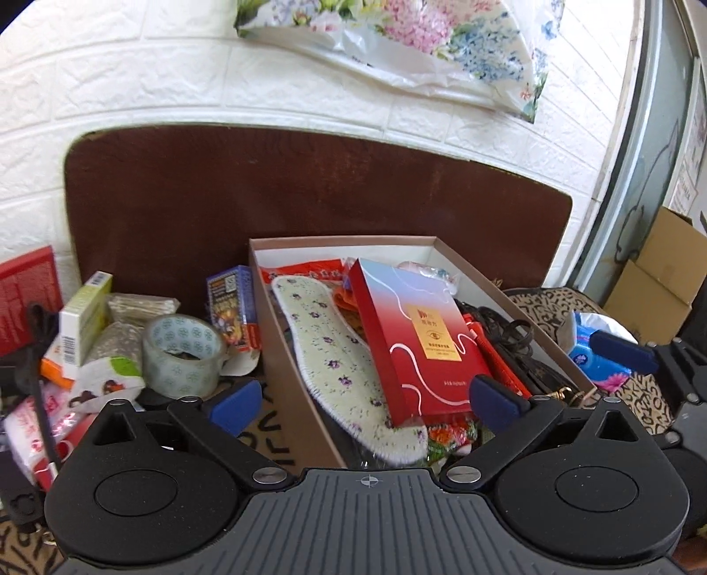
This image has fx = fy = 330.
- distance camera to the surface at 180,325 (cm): 32
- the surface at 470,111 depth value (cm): 41
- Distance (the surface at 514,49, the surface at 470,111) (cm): 13
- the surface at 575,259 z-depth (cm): 82
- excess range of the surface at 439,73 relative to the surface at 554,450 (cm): 26
